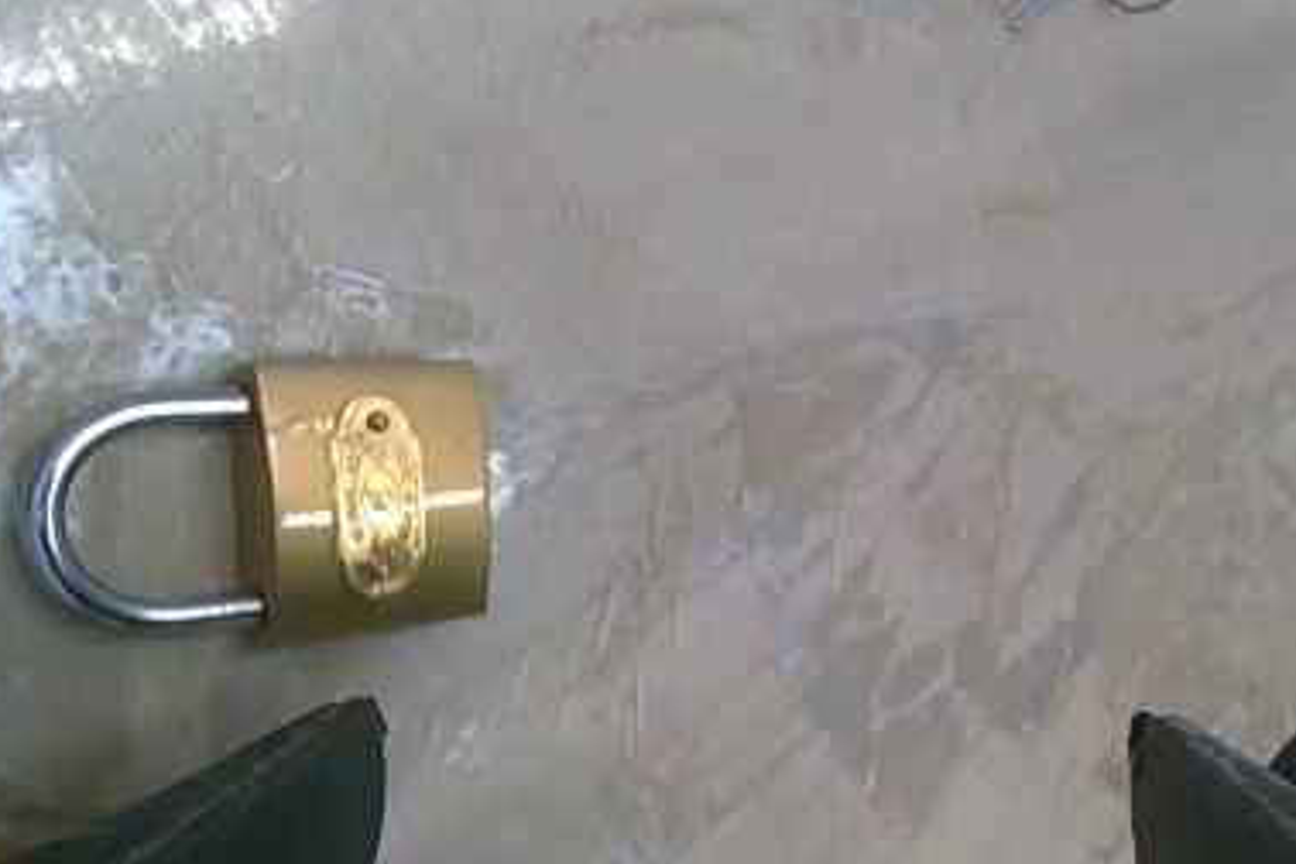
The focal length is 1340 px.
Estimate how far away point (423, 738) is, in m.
0.197
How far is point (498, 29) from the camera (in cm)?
19.8
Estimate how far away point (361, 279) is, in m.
0.186
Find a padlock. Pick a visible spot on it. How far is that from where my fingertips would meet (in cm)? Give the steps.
Where the fingertips would meet: at (750, 742), depth ≈ 14.8 cm
Padlock: at (358, 457), depth ≈ 17.4 cm
Ahead = object depth - fingertip depth = 17.4 - 14.8 = 2.6 cm
Right of the fingertips ≈ -5.3 cm
Down from the fingertips ≈ -3.3 cm
Total distance = √(ahead² + right² + down²) = √(2.6² + (-5.3)² + (-3.3)²) = 6.8 cm
